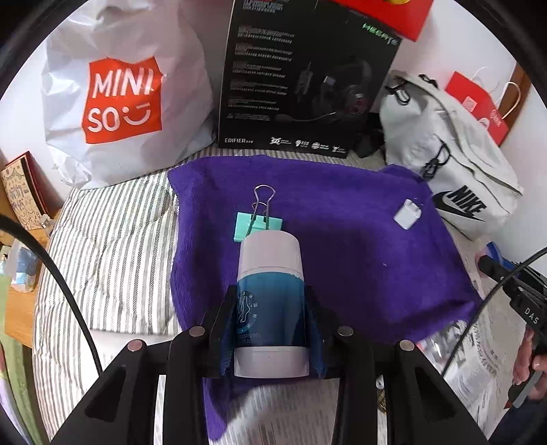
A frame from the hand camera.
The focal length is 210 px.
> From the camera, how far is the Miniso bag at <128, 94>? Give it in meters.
0.112 meters
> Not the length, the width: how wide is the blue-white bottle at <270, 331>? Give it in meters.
0.031 meters
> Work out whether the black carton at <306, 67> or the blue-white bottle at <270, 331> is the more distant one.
The black carton
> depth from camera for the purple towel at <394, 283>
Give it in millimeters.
196 millimeters
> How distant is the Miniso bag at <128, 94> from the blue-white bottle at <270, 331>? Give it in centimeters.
19.7 centimeters
